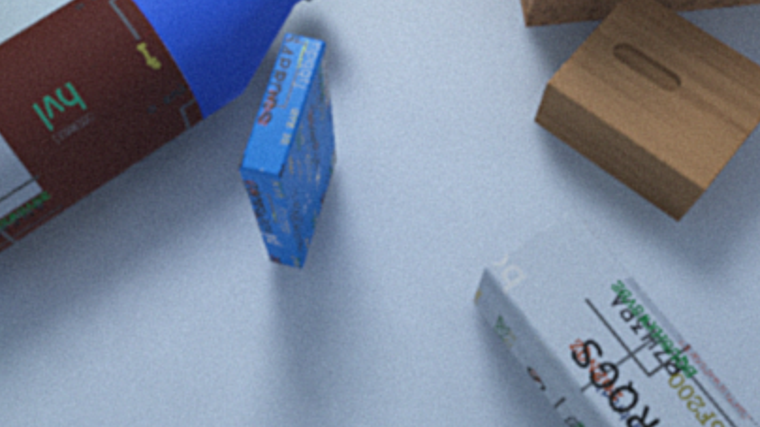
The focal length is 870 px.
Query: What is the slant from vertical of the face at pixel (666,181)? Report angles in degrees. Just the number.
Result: 0
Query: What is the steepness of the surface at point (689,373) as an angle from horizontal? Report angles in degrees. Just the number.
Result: 0
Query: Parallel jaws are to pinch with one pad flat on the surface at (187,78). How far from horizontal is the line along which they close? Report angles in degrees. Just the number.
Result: 29
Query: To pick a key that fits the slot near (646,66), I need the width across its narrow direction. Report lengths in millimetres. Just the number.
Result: 9
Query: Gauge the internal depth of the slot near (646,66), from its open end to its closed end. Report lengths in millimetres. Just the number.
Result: 3
